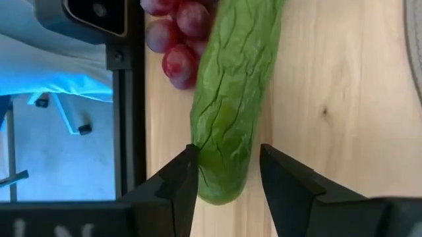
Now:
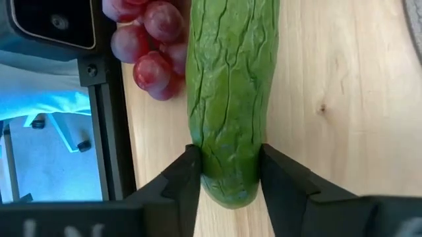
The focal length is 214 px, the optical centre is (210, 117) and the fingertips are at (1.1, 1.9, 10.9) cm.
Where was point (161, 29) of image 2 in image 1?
[191, 26]
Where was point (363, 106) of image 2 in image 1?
[361, 112]
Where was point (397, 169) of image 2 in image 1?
[387, 170]
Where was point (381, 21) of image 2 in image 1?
[384, 42]
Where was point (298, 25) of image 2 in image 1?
[311, 36]
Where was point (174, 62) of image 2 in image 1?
[197, 57]
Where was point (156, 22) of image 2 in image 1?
[188, 20]
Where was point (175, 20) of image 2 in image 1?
[205, 20]
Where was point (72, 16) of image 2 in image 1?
[109, 6]
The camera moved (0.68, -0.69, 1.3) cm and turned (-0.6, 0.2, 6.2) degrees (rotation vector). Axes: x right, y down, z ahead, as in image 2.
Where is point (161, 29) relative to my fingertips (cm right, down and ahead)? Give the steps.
In image 1: (191, 26)
Lens distortion: small
Without the rotation = (191, 26) rotated by (0.6, -0.2, -6.2) degrees = (180, 26)
Disparity in x = 180 − 161 = 19 px
Pixels from centre = 180 − 210 = -30 px
Depth = (focal length × move right − pixels from centre × move ahead) / disparity = (214 × 0.68 − (-30) × 1.3) / 19 = (145.52 − (-39)) / 19 = 184.52 / 19 = 9.7 cm
Right of the camera = (x − centre x) × depth / focal length = (161 − 210) × 9.7 / 214 = -2.2 cm
Down from the camera = (y − centre y) × depth / focal length = (29 − 117) × 9.7 / 214 = -4.0 cm
Offset = (right, down, depth) − fingertips = (-2.2, -4.0, 9.7) − (1.1, 1.9, 10.9) = (-3.3, -5.9, -1.2) cm
Between the fingers? no
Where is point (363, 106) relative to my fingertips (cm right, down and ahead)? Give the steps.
In image 1: (361, 112)
Lens distortion: small
Without the rotation = (361, 112) rotated by (0.6, -0.2, -6.2) degrees = (358, 94)
Disparity in y = 94 − 106 = -12 px
Pixels from centre = 94 − 117 = -23 px
Depth = (focal length × move down − pixels from centre × move ahead) / disparity = (214 × (-0.69) − (-23) × 1.3) / (-12) = (-147.66 − (-29.9)) / (-12) = -117.76 / (-12) = 9.8 cm
Right of the camera = (x − centre x) × depth / focal length = (363 − 210) × 9.8 / 214 = 7.0 cm
Down from the camera = (y − centre y) × depth / focal length = (106 − 117) × 9.8 / 214 = -0.5 cm
Offset = (right, down, depth) − fingertips = (7.0, -0.5, 9.8) − (1.1, 1.9, 10.9) = (5.9, -2.4, -1.1) cm
Between the fingers? no
